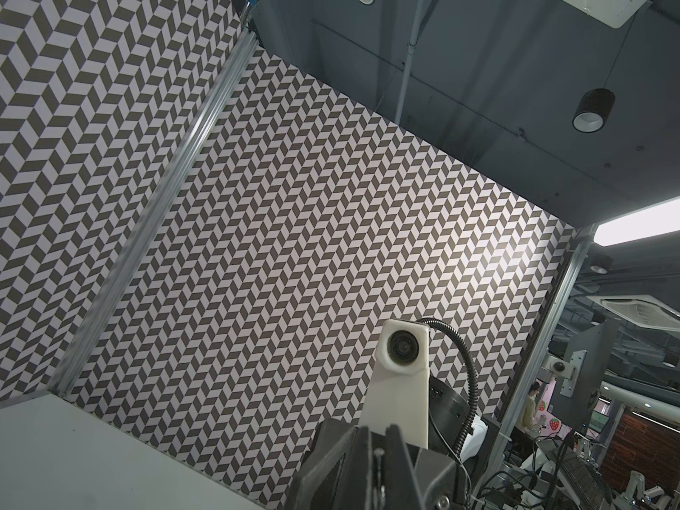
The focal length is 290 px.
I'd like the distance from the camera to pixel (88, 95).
55.3 cm
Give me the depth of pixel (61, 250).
61.2 cm
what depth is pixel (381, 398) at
17.7 cm
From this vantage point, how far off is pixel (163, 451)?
70.6 cm
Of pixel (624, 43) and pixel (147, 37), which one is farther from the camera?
pixel (624, 43)
